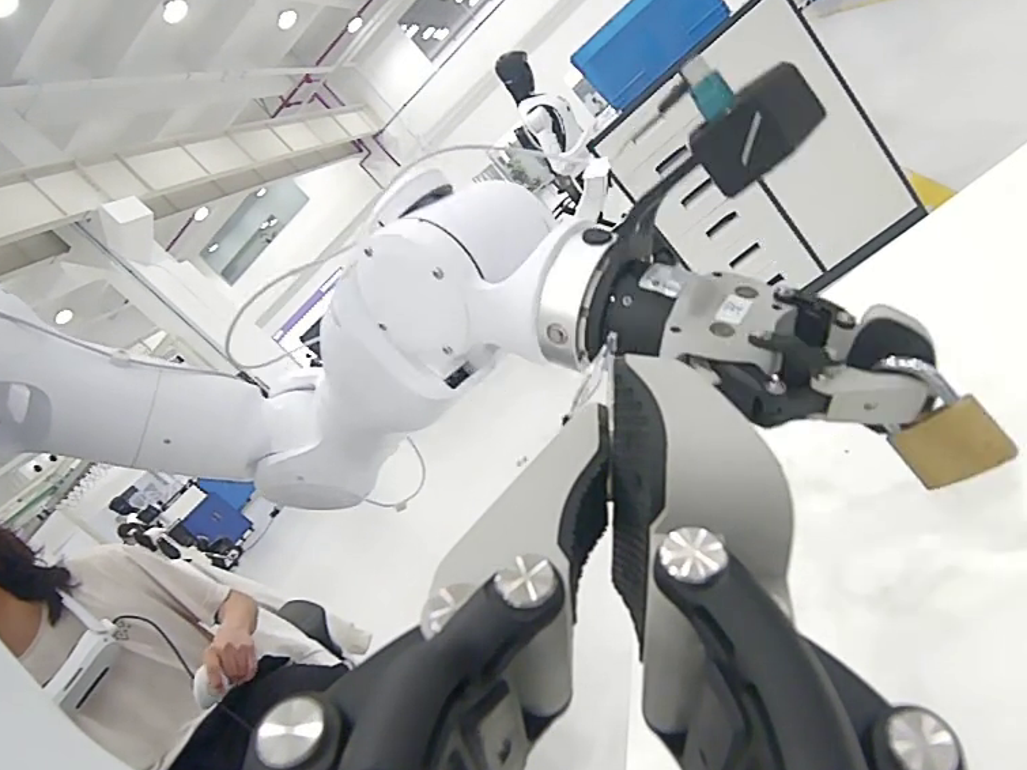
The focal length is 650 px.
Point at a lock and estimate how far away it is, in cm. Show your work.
Location: (954, 444)
Endpoints: (896, 451), (963, 396)
Apparent span = √((963 - 896)² + (451 - 396)²) = 87 px
Actual span ≈ 4.2 cm
Distance = focal length · actual span / apparent span = 650 · 4.2 / 87 = 31.4 cm
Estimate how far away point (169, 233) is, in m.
5.724
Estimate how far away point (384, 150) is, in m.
6.089
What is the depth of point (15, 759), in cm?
30.4
